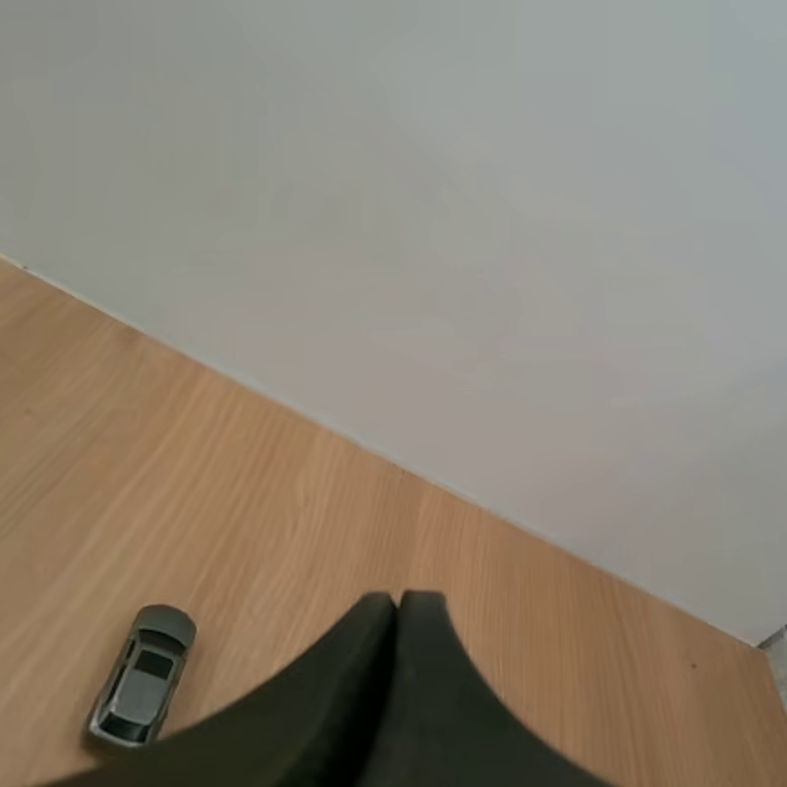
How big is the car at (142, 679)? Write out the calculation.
Actual size: about 6.3 cm
Opposite edges: (114, 746), (174, 607)
Size in pixels = sqrt((174 - 114)^2 + (746 - 607)^2) = 151 px
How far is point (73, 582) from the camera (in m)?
0.30
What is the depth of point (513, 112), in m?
0.36
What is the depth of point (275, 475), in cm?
41.9
